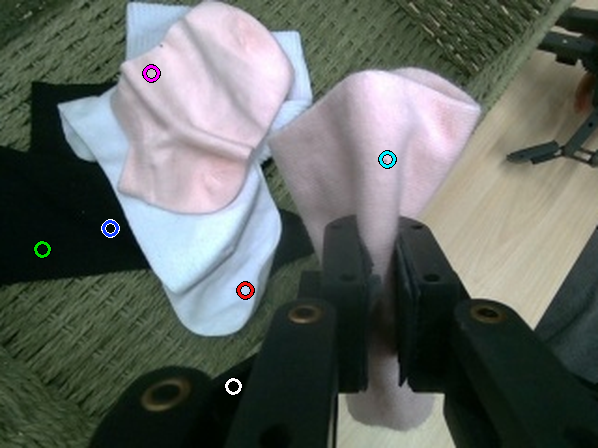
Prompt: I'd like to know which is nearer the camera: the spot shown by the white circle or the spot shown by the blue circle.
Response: The spot shown by the white circle

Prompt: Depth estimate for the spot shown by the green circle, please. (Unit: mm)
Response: Around 246 millimeters

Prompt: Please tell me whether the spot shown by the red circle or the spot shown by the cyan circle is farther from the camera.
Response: The spot shown by the red circle

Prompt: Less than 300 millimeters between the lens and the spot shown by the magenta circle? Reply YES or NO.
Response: YES

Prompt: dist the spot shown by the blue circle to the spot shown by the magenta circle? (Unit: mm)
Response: Around 91 millimeters

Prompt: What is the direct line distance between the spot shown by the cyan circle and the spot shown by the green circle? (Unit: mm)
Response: Around 230 millimeters

